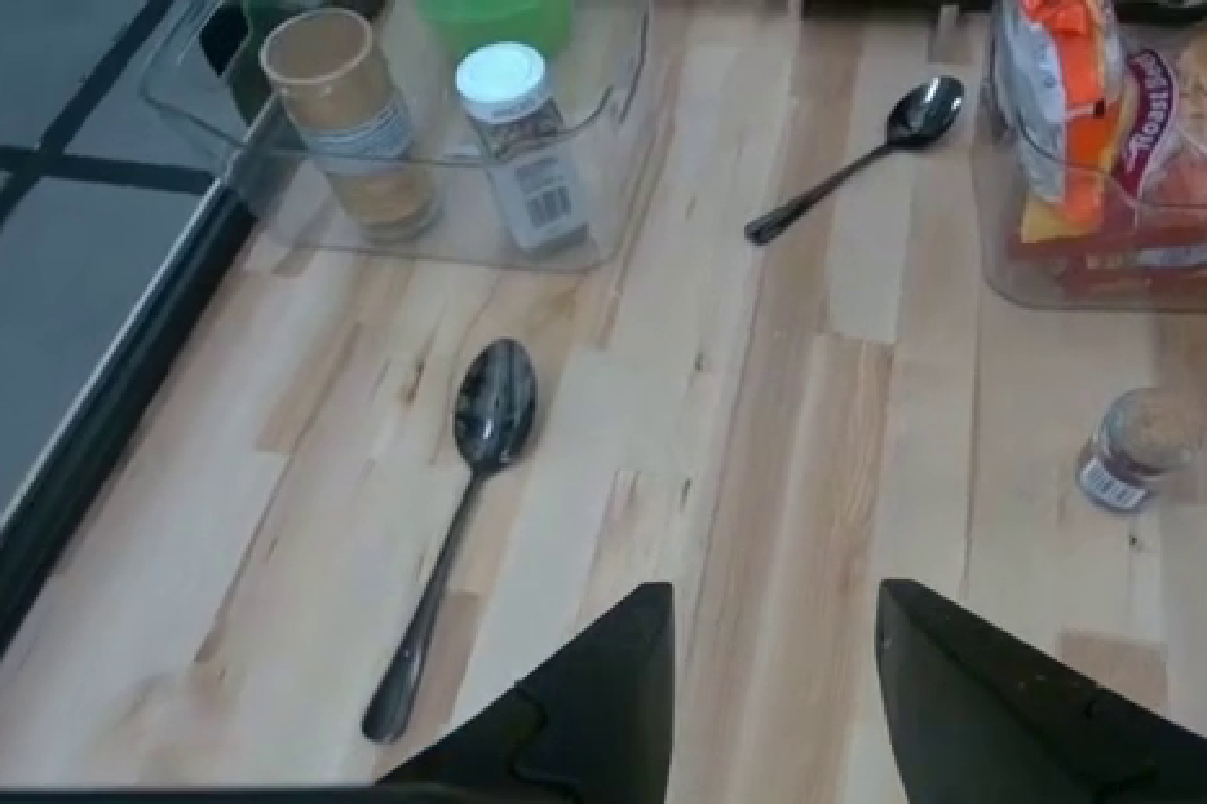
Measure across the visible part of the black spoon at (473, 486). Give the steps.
Actual size ~ 19.9 cm
Endpoints: (400, 738), (516, 341)
Size in pixels = sqrt((516 - 400)**2 + (738 - 341)**2) = 414 px
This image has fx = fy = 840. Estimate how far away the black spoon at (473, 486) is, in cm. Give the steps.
Distance = focal length * actual size / size in pixels = 840 * 19.9 / 414 = 40.4 cm
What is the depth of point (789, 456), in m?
0.43
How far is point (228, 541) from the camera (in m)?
0.42
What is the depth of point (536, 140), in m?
0.41
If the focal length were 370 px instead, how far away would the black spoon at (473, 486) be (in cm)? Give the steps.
Distance = focal length * actual size / size in pixels = 370 * 19.9 / 414 = 17.8 cm
